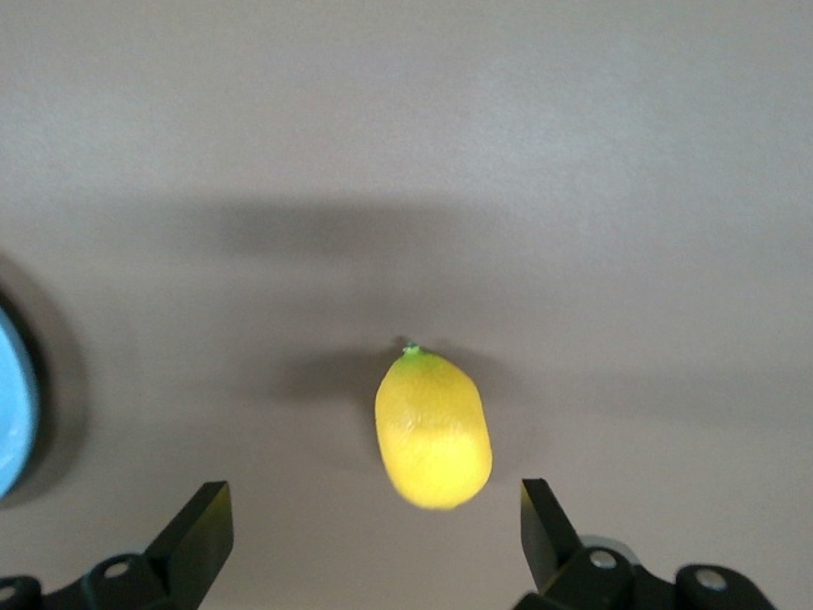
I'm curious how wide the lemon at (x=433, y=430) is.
Maybe 57 millimeters.
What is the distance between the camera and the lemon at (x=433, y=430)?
The depth is 242 millimeters.
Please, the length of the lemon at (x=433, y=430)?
Looks like 88 millimeters.
